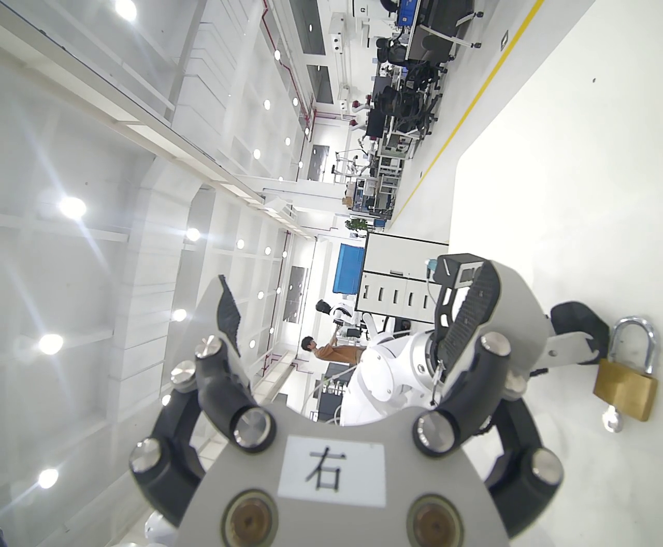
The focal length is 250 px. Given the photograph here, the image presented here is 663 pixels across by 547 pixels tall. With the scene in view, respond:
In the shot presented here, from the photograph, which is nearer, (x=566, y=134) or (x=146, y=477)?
(x=146, y=477)

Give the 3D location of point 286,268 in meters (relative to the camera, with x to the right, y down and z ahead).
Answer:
(-1.679, 0.288, 8.248)

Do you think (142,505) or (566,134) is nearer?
(566,134)

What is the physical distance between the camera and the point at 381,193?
267.74 inches

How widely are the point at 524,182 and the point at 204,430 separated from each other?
335.47 inches

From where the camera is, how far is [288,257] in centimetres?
827.4

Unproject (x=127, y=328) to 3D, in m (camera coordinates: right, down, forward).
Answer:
(-3.066, 1.006, 3.415)

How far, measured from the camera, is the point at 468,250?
1.859ft

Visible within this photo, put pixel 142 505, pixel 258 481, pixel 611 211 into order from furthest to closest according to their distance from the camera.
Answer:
1. pixel 142 505
2. pixel 611 211
3. pixel 258 481

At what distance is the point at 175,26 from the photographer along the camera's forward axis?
3.370m

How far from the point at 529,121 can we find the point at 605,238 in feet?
0.799

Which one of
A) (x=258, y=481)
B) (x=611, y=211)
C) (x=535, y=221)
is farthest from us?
(x=535, y=221)

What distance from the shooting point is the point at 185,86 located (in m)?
3.539

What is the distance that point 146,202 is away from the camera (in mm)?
3471

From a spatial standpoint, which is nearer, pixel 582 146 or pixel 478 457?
pixel 582 146

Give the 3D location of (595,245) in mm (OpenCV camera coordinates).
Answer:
(289, -16, 269)

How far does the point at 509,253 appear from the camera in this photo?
42.4 cm

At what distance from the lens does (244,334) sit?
6.617 metres

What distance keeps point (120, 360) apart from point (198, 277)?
1855 mm

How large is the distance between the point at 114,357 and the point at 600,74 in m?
5.128

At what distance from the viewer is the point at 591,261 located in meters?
0.274

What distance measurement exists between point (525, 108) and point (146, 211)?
4374mm

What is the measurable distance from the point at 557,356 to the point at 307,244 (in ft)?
26.946
